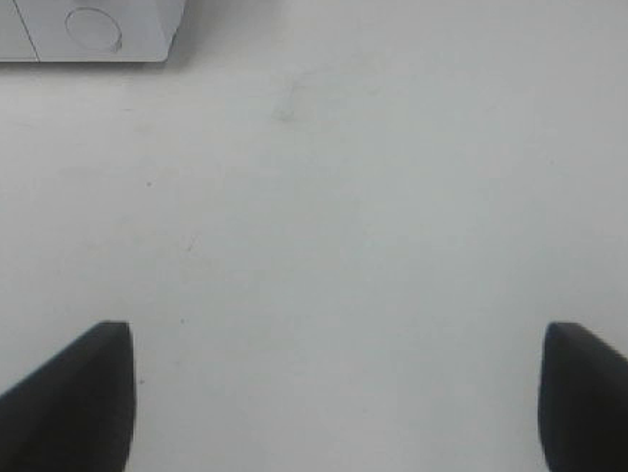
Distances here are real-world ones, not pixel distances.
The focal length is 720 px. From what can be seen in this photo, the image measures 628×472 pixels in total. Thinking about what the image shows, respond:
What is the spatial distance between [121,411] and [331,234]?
0.33m

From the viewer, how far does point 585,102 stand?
1.651ft

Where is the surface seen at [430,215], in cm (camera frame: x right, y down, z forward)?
(7.3, -1.3, 44.5)

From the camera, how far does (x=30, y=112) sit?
0.51 meters

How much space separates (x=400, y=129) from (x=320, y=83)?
0.07m

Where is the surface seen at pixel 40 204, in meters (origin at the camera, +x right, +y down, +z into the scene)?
(-0.172, -0.020, 0.460)

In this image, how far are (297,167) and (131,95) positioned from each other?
0.465 feet

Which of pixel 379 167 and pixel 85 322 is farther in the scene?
pixel 379 167

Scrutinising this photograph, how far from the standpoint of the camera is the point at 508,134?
0.49 meters

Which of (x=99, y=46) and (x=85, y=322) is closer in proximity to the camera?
(x=85, y=322)

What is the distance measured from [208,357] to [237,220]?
0.306ft

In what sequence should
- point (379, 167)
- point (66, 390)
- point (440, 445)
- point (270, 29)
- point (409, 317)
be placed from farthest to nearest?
1. point (270, 29)
2. point (379, 167)
3. point (409, 317)
4. point (440, 445)
5. point (66, 390)

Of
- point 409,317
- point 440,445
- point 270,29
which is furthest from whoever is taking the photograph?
point 270,29

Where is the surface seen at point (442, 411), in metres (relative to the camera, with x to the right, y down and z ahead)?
(0.065, 0.088, 0.370)

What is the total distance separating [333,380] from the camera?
0.38 metres

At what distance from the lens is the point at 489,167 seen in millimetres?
469

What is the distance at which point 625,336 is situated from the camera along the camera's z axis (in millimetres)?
391

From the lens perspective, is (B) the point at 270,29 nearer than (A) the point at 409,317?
No

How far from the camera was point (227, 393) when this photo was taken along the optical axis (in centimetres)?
38.1

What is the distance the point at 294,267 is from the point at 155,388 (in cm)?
10.1

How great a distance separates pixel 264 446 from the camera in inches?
14.30

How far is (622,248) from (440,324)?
12.5 centimetres

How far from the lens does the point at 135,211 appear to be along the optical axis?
1.490 ft
